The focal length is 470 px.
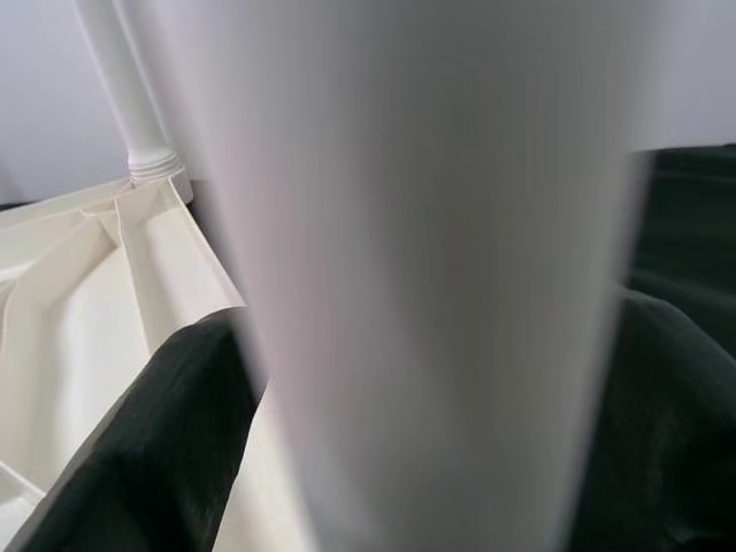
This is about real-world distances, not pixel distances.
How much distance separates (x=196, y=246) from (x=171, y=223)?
3.13 inches

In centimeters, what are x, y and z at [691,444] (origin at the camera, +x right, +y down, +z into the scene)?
(4.3, 2.3, 6.1)

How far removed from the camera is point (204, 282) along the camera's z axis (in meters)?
0.313

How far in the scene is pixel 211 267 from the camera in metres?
0.325

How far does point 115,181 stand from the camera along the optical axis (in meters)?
0.561

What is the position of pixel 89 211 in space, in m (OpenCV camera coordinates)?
(-0.287, -0.062, 0.479)

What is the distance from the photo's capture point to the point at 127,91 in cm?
47.0

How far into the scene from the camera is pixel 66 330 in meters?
0.305

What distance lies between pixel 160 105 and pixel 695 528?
1.795 ft

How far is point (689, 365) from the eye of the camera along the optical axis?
0.211 ft

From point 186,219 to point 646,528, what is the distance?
16.12 inches

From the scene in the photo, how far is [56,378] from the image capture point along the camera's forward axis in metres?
0.257

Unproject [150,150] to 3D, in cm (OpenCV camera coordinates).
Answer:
(-23.2, -12.9, 49.7)

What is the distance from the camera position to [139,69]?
0.468m

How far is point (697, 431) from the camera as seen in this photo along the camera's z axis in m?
0.061

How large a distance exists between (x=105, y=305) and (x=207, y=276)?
0.269 feet

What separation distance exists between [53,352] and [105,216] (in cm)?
22.6

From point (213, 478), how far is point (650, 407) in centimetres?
6.5
